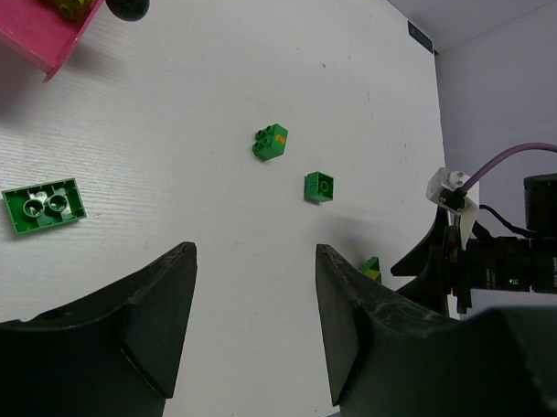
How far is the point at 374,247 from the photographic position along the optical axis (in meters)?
0.56

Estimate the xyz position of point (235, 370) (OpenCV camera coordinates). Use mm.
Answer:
(-44, 167, 365)

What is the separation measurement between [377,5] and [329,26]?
0.18 m

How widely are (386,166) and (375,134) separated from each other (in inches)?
2.26

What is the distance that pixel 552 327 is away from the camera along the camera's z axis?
0.110 feet

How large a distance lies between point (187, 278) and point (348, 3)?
621mm

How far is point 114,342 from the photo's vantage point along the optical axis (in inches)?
2.78

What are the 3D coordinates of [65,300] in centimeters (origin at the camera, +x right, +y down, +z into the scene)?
(-16.6, 7.2, 27.2)

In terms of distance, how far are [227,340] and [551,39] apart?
832mm

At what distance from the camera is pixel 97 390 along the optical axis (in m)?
0.07

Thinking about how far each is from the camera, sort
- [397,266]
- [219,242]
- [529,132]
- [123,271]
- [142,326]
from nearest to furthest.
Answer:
[142,326] → [123,271] → [219,242] → [397,266] → [529,132]

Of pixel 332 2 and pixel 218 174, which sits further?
pixel 332 2

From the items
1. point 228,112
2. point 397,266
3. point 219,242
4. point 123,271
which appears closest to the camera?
point 123,271

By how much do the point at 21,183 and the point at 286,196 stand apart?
275mm

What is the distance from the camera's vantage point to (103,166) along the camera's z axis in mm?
305

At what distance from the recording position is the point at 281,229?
1.423 ft

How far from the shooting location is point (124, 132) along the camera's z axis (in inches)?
12.66

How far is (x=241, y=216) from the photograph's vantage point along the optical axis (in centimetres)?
39.6

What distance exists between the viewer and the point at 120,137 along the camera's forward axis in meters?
0.32

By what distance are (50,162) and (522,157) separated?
81.1 centimetres

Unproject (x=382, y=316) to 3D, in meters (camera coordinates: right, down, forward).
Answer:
(0.021, 0.022, 0.074)

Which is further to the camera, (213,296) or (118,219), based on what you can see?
(213,296)

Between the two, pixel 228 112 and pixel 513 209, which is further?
pixel 513 209
